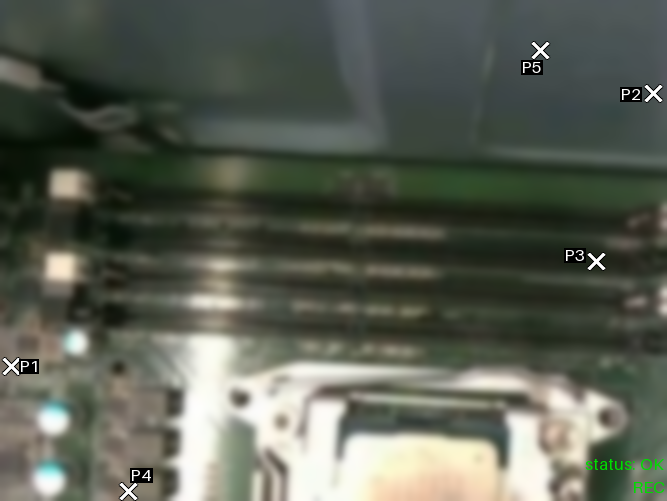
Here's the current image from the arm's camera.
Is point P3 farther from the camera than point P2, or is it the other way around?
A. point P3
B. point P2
A

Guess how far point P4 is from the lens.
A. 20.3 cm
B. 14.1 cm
A

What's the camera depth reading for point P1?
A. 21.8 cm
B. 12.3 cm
A

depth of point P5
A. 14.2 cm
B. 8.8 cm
A

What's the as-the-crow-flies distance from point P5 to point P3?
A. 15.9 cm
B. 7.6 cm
B

